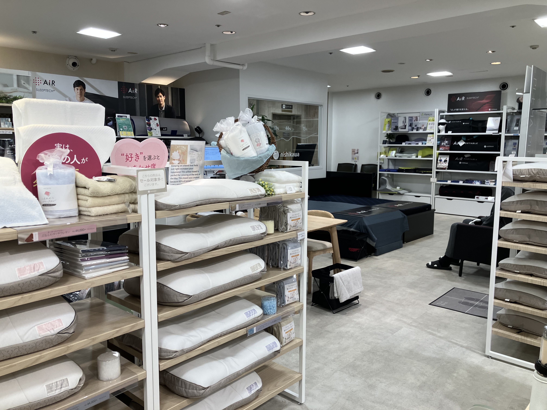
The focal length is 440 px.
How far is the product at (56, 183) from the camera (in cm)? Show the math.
Edges: (53, 148), (60, 217)
True size: about 23.2 cm
Size in the image = sqrt((60 - 53)^2 + (217 - 148)^2) = 69 px
Distance from the camera = focal length * true size / size in the image = 440 * 23.2 / 69 = 147.9 cm
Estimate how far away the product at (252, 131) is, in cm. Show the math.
Edges: (244, 110), (266, 150)
True size: about 23.5 cm
Size in the image = sqrt((266 - 244)^2 + (150 - 110)^2) = 46 px
Distance from the camera = focal length * true size / size in the image = 440 * 23.5 / 46 = 224.8 cm
